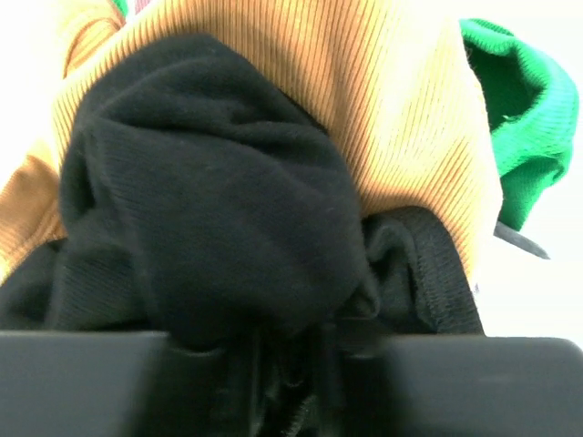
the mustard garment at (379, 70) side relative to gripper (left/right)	right
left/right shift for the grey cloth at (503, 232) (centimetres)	right by 9.7
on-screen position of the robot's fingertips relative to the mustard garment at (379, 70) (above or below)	below
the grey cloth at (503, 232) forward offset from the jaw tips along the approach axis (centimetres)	1.8
